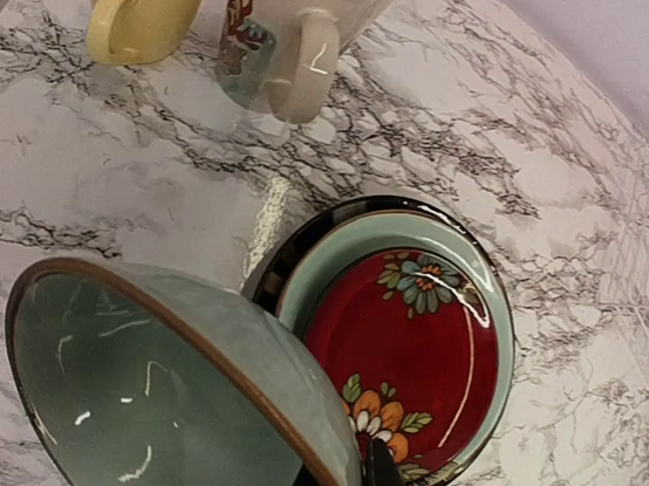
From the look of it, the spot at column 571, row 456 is 34.4 cm from the camera.
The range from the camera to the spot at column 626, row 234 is 46.8 cm.
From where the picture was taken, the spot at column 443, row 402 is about 25.9 cm away.
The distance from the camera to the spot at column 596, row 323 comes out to 39.7 cm.
